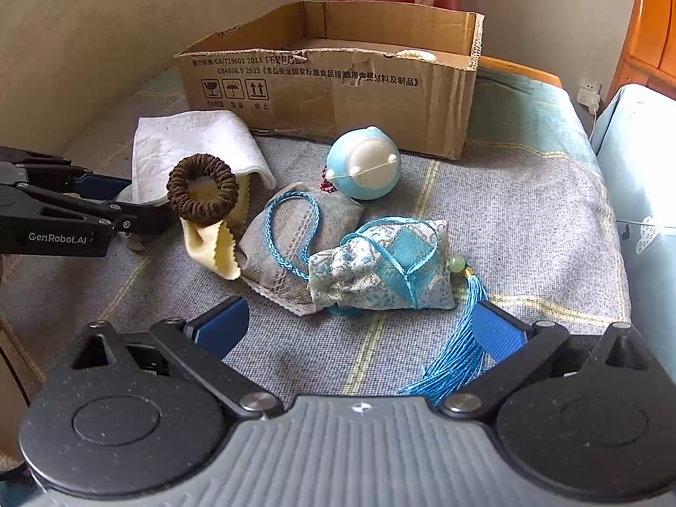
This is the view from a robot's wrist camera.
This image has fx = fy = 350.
(1) Distance of the cardboard box @ (312, 70) from the lens, in cm?
Solution: 23.1
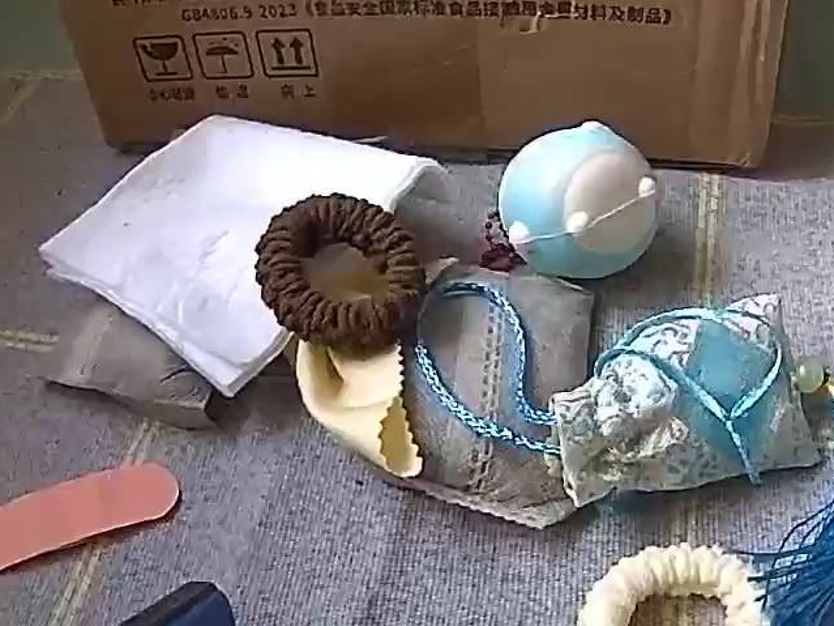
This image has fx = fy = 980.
(2) Distance of the yellow cloth @ (354, 392) from the lens, in cm?
Solution: 24.8
